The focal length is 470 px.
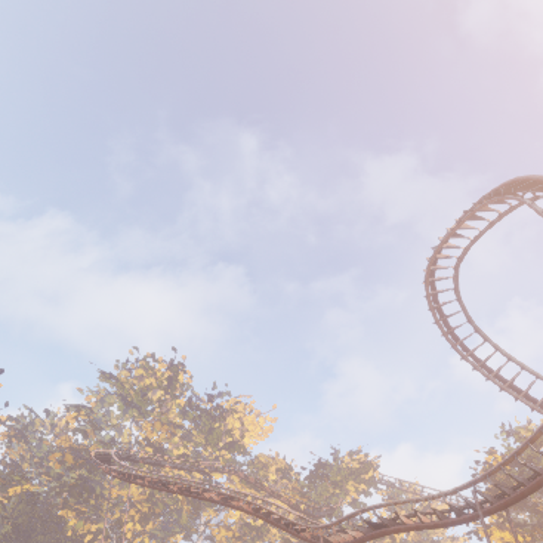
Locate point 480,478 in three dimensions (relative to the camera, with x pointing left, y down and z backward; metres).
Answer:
(-9.07, 9.27, -22.32)

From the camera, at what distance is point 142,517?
62411 millimetres

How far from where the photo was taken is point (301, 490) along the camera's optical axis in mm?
61157

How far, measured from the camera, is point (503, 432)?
4214 cm

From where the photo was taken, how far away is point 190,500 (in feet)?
202

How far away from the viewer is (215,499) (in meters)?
35.1

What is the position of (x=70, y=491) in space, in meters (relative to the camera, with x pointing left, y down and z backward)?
(27.07, 29.35, -60.28)

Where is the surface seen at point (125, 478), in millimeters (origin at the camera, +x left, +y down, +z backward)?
(13662, 18982, -42044)

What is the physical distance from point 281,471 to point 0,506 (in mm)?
40459

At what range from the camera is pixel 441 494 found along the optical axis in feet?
76.3

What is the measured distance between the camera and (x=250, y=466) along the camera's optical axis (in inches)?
2879

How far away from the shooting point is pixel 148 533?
212 feet

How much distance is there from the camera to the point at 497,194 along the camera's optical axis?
26251 mm

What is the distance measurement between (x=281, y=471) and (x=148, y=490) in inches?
779
